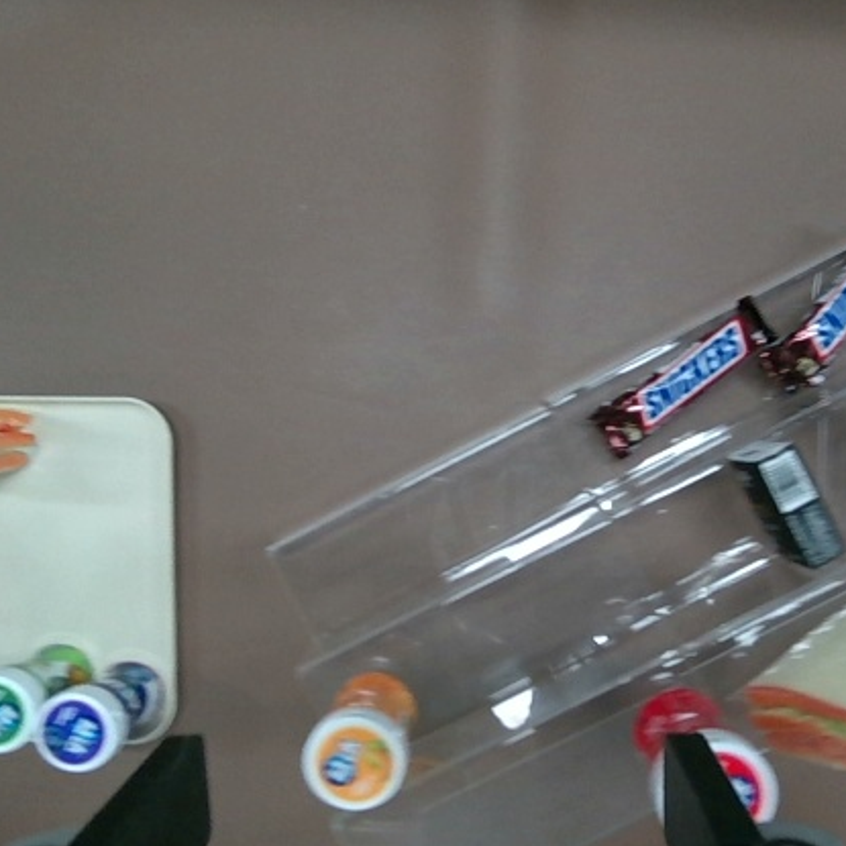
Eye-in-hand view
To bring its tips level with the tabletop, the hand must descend 44.4 cm.
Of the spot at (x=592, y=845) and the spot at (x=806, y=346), the spot at (x=806, y=346) is higher.
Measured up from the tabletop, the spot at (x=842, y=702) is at 21.8 cm.
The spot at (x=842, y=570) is 12.2 cm above the tabletop.
